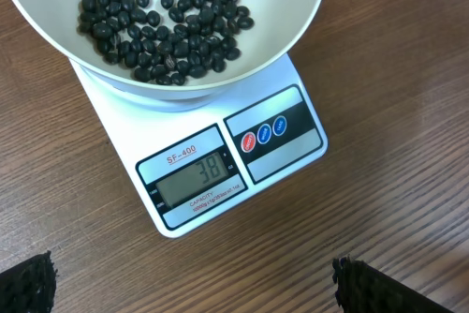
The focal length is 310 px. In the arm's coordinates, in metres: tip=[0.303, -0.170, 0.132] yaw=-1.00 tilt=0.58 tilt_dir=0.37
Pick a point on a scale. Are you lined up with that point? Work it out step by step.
Scale: pixel (205, 155)
Where the gripper would land: (179, 231)
Gap right in the picture: about 0.018 m
Gap up in the picture: about 0.056 m
Picture right, in the arm's axes = (cos(yaw), sin(yaw)) = (cos(-1.00), sin(-1.00)) = (0.540, -0.841)
Picture up, in the arm's axes = (-sin(yaw), cos(yaw)) = (0.841, 0.540)
Move = gap right * picture right + gap up * picture up = 0.018 * (0.540, -0.841) + 0.056 * (0.841, 0.540) = (0.057, 0.015) m
Goal = tip + move = (0.303, -0.170) + (0.057, 0.015) = (0.360, -0.155) m
Distance to move = sqrt(0.057^2 + 0.015^2) = 0.059 m
Lined up (within 0.02 m)? 0.059 >= 0.02, so no
